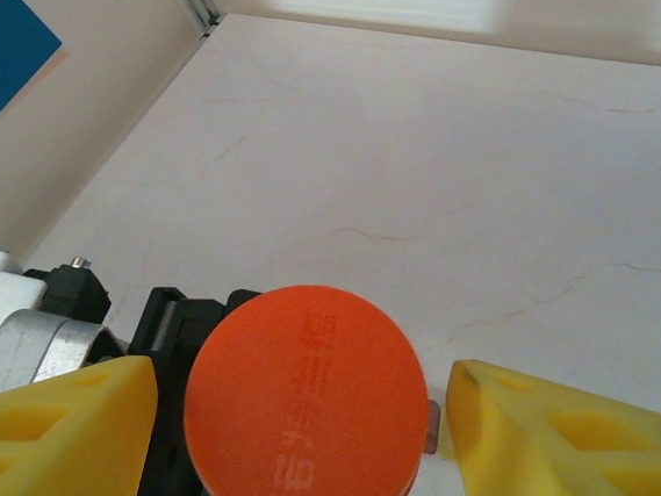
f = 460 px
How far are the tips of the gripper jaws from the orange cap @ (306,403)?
1.4 cm
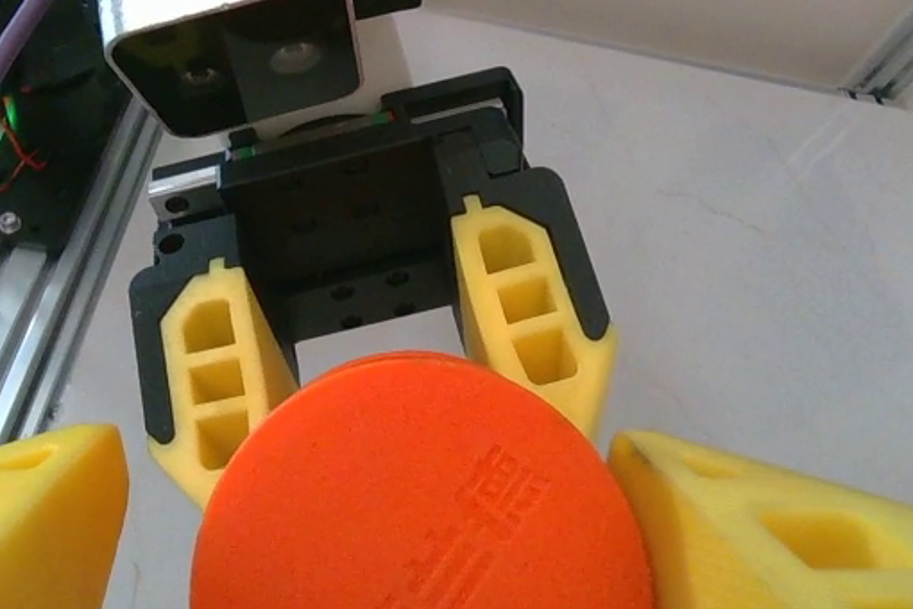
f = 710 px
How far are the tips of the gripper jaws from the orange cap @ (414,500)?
1.7 cm
